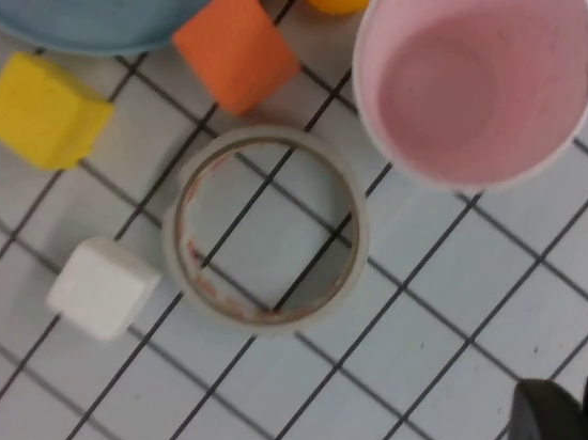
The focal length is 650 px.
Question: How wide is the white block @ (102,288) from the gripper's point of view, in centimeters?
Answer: 3.9 cm

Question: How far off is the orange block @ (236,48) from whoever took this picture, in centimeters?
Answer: 27.4 cm

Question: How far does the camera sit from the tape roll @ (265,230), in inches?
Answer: 12.2 in

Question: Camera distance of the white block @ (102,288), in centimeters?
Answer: 29.3 cm

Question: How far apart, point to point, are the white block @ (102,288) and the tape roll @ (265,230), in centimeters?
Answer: 7.9 cm

